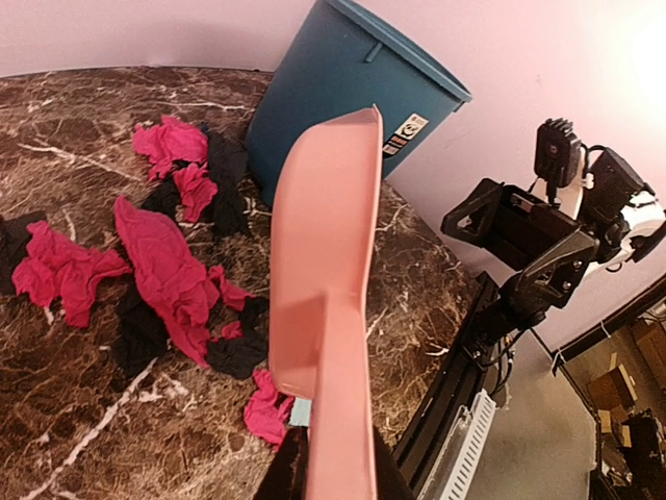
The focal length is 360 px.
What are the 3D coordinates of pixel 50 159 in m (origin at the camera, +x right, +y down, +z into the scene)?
(-0.315, -0.105, 0.318)

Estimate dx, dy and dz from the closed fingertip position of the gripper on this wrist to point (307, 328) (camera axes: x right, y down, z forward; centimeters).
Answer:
(-0.8, -2.7, 3.1)

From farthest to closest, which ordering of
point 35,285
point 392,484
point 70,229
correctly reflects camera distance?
point 70,229 > point 35,285 > point 392,484

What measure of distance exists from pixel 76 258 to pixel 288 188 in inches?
10.08

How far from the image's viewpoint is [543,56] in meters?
0.556

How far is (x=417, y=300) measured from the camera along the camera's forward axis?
547 mm

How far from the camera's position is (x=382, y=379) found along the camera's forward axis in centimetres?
40.6

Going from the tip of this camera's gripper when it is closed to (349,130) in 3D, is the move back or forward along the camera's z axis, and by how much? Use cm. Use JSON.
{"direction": "forward", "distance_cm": 2.0}

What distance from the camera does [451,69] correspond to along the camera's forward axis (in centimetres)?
67.4

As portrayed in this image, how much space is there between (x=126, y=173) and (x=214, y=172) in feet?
0.363

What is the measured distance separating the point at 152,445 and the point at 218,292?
0.163 meters

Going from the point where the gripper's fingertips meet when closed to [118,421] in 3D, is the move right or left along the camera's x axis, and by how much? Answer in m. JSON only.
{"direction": "left", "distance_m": 0.162}

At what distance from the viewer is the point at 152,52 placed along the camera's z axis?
54.7 cm

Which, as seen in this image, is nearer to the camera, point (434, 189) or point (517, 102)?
point (517, 102)

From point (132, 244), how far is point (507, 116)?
71.4 centimetres

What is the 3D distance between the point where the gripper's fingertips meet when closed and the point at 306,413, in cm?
24.3

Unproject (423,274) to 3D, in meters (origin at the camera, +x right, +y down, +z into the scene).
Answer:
(0.172, 0.040, 0.605)

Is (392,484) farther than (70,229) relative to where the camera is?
No

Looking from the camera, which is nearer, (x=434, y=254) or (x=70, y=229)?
(x=70, y=229)

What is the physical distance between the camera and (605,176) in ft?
0.879

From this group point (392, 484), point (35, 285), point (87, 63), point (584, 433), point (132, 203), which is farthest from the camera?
point (584, 433)

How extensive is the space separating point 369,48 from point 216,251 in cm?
27.1

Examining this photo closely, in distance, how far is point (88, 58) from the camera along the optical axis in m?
0.455

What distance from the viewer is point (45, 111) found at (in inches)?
13.63

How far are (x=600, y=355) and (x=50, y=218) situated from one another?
4.443 meters

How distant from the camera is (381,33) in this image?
298 millimetres

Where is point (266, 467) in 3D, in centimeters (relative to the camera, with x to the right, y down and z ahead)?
(-4.9, 18.6, 26.7)
